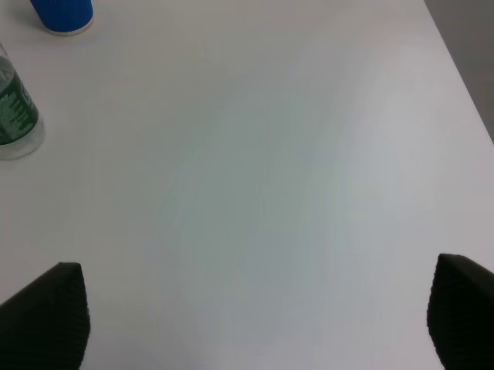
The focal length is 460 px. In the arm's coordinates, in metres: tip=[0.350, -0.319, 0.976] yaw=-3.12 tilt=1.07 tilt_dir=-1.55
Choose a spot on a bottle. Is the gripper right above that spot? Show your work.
Bottle: pixel (21, 121)
Going straight down, the gripper lands: below the picture
Offset right in the picture ≈ -0.189 m
Offset up in the picture ≈ 0.235 m
Picture right, in the arm's axes = (cos(yaw), sin(yaw)) = (cos(-3.12), sin(-3.12)) = (-1.000, -0.022)
Picture up, in the arm's axes = (-sin(yaw), cos(yaw)) = (0.022, -1.000)
Move = offset right · picture right + offset up · picture up = -0.189 · (-1.000, -0.022) + 0.235 · (0.022, -1.000) = (0.194, -0.231) m
Goal = tip + move = (0.350, -0.319) + (0.194, -0.231) = (0.544, -0.550) m
Distance to move = √(0.194² + (-0.231)²) = 0.302 m
Lined up (within 0.02 m)? 0.302 ≥ 0.02, so no
